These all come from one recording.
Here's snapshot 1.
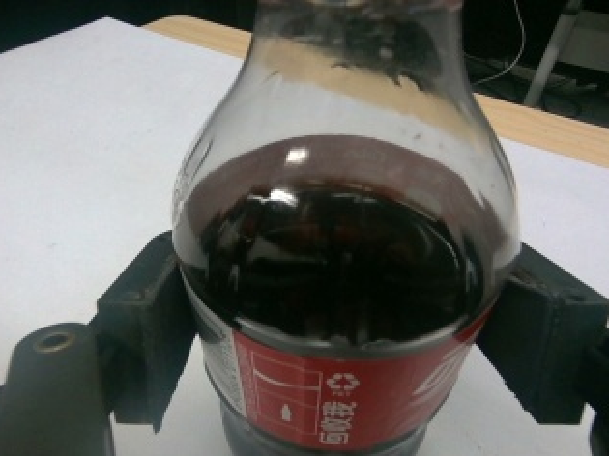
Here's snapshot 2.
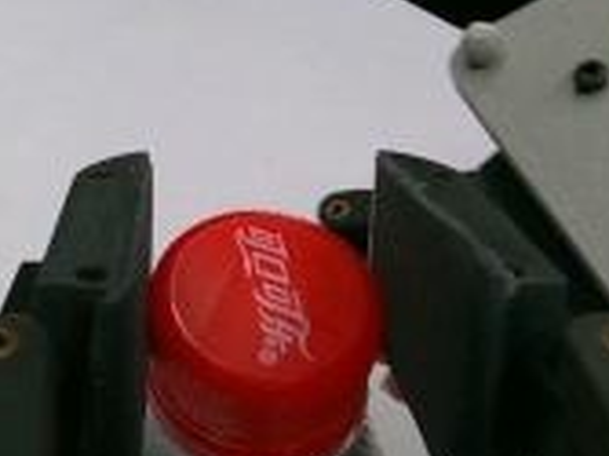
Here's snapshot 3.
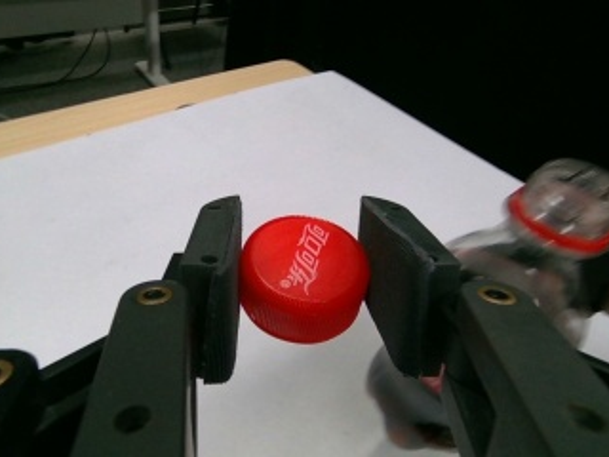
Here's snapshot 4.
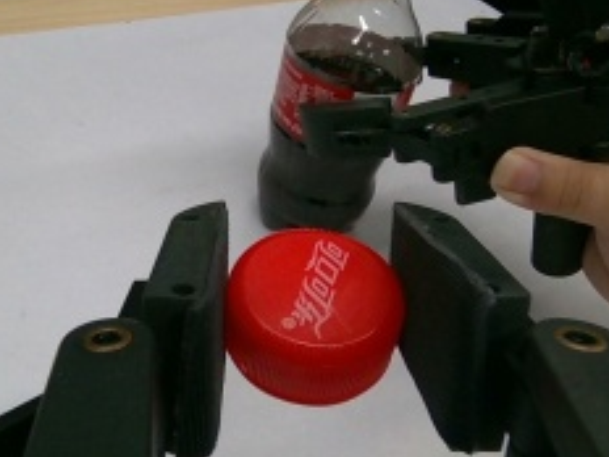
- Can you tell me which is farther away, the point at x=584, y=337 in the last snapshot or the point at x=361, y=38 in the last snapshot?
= point at x=361, y=38 in the last snapshot
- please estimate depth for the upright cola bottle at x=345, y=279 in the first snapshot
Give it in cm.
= 6.1
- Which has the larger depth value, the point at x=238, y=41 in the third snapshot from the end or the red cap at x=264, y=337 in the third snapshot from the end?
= point at x=238, y=41 in the third snapshot from the end
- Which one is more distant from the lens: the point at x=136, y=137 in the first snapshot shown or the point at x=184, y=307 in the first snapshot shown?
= point at x=136, y=137 in the first snapshot shown
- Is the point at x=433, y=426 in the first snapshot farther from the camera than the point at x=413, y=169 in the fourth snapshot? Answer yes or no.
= no
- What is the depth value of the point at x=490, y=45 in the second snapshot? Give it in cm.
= 11.4
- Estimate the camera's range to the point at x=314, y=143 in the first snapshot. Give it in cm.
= 6.3
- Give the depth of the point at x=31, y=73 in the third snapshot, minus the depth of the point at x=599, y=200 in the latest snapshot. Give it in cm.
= 133.1
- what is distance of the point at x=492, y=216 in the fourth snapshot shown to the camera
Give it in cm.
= 36.6
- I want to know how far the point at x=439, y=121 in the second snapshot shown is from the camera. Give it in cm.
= 46.1
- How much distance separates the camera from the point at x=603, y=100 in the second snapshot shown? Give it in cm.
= 10.7
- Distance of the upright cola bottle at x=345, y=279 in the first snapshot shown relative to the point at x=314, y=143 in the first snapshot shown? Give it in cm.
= 2.0
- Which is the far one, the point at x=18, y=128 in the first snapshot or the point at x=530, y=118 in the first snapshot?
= point at x=530, y=118 in the first snapshot
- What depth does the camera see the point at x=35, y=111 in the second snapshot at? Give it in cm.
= 39.9
